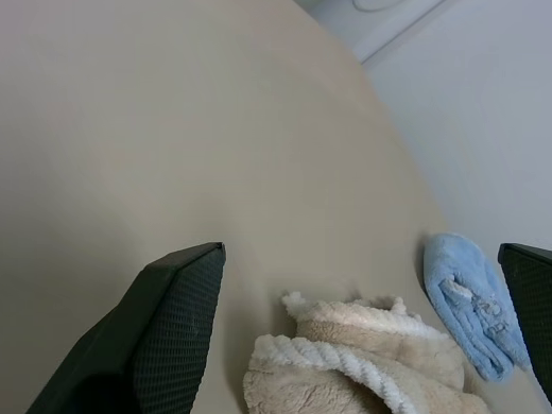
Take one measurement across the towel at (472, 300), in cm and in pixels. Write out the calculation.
True size ≈ 14.5 cm
Opposite edges: (430, 239), (515, 363)
Size in pixels = √((515 − 430)² + (363 − 239)²) = 150 px
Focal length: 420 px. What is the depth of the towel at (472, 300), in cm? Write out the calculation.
Distance = focal length × true size / size in pixels = 420 × 14.5 / 150 = 40.6 cm
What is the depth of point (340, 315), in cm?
18.6
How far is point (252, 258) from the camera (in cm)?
21.0
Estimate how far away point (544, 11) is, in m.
0.790
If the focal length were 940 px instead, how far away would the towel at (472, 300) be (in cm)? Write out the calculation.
Distance = focal length × true size / size in pixels = 940 × 14.5 / 150 = 90.9 cm
